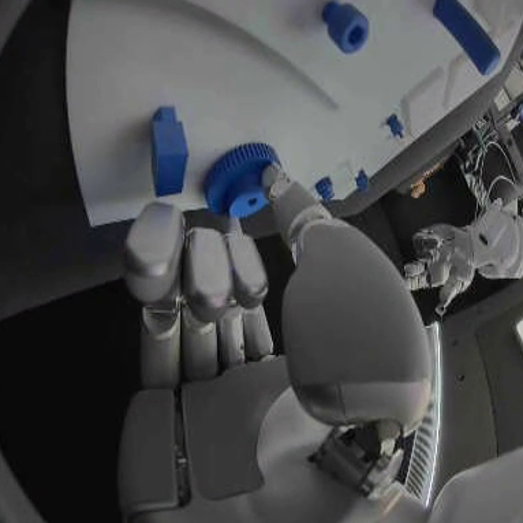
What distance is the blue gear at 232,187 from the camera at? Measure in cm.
12

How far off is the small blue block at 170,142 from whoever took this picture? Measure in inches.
2

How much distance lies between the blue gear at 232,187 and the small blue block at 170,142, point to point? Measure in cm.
6

